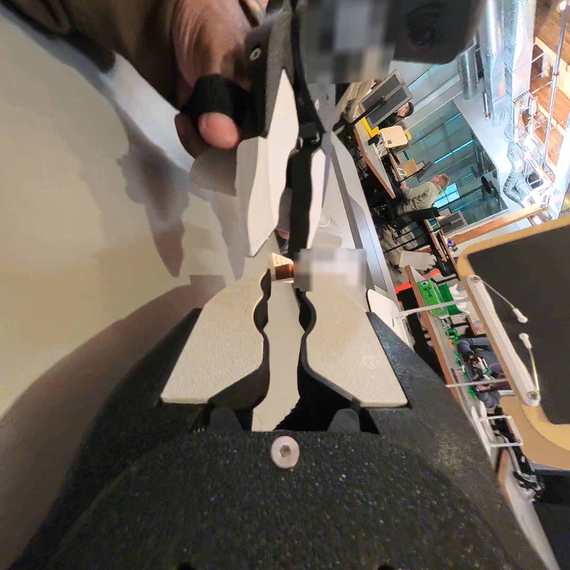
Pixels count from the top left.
the point at (274, 317) depth estimate:
239mm
foreground pick, the point at (249, 237) vs the point at (396, 168):
The point at (249, 237)
straight-line distance the point at (274, 317) to the point at (444, 44):
217mm
